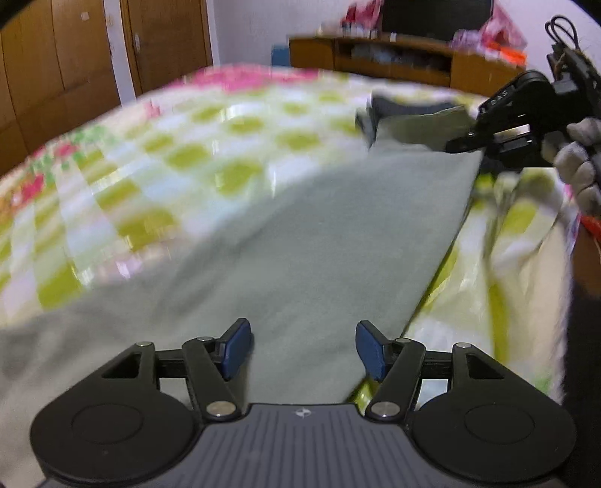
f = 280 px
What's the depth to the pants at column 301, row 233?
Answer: I'd estimate 208 mm.
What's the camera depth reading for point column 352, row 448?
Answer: It's 48 mm away.
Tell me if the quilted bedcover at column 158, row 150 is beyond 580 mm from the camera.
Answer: Nope
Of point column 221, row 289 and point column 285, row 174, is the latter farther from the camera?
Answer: Yep
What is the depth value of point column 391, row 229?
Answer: It's 205 mm away.
